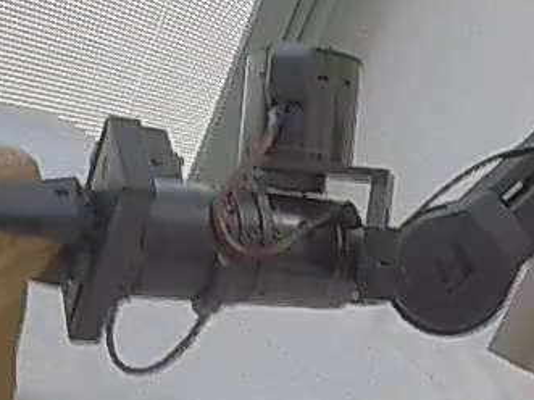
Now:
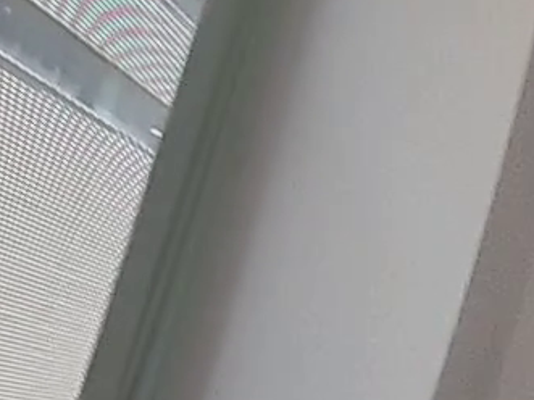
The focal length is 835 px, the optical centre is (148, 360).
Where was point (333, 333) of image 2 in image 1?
[498, 44]
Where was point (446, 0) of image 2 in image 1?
out of view
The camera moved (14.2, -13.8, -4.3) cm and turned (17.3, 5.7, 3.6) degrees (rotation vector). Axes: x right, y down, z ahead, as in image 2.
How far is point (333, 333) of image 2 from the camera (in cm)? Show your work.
In image 1: (498, 44)
Lens distortion: too large to triangulate
Estimated depth ~ 212.5 cm
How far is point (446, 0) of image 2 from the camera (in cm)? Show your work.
In image 1: out of view, so can't triangulate
Estimated depth ~ 207.3 cm
